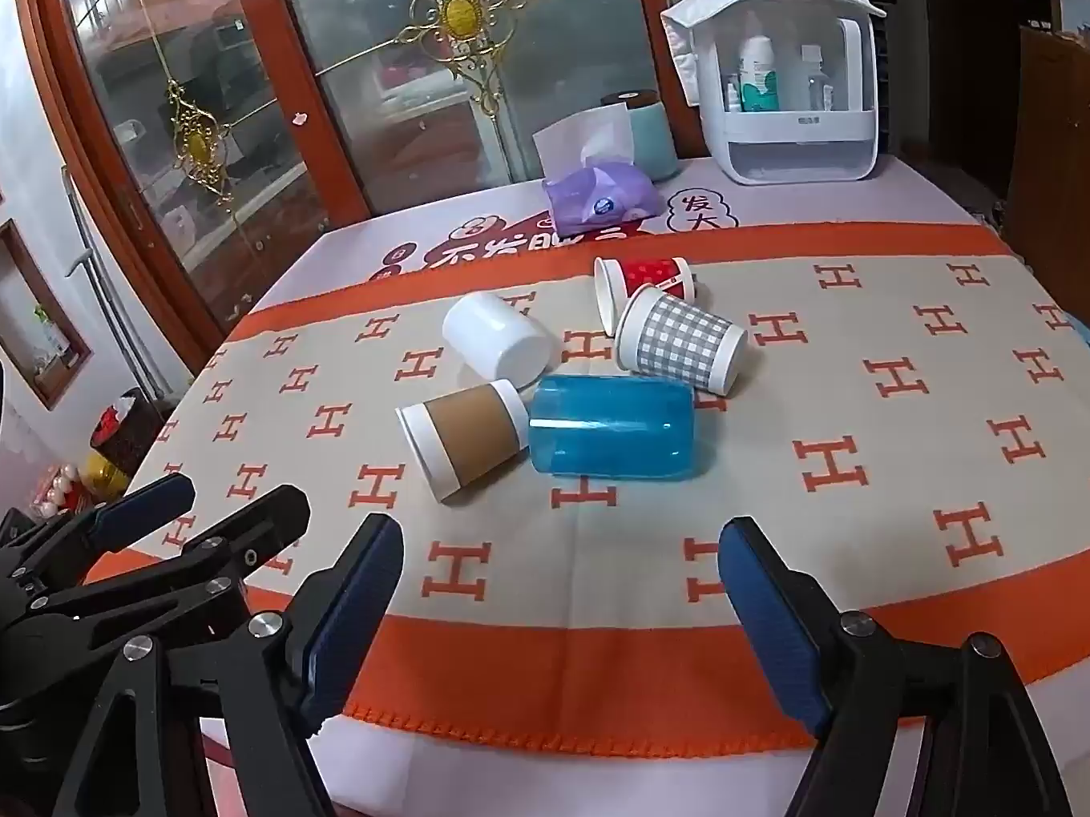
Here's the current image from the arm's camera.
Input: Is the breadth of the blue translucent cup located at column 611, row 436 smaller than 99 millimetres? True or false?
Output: True
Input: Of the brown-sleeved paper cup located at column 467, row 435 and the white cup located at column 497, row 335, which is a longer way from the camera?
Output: white cup
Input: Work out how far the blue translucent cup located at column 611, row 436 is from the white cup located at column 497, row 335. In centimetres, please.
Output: 15.1
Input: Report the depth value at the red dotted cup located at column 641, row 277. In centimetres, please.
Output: 41.3
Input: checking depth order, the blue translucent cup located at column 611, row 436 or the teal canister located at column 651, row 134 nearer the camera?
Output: blue translucent cup
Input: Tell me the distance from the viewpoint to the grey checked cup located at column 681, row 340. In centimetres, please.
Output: 35.0
